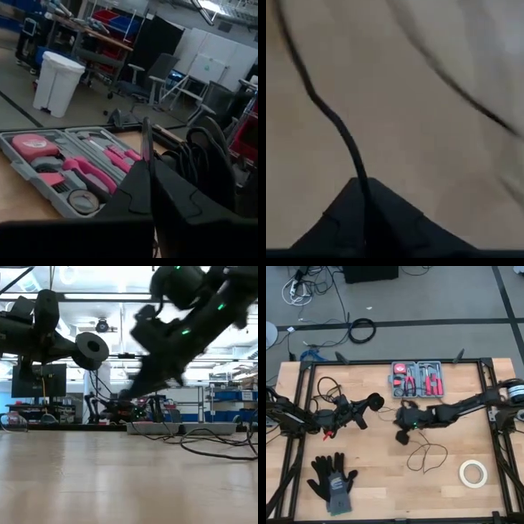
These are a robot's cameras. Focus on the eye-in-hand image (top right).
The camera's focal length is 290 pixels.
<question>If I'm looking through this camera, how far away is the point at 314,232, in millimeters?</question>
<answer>62 mm.</answer>
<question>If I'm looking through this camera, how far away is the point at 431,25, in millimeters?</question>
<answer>252 mm.</answer>
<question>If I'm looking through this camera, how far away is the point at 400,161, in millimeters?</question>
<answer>189 mm.</answer>
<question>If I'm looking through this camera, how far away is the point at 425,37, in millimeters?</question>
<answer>245 mm.</answer>
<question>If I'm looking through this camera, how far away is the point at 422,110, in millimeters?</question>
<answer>209 mm.</answer>
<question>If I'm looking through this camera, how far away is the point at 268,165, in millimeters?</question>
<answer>178 mm.</answer>
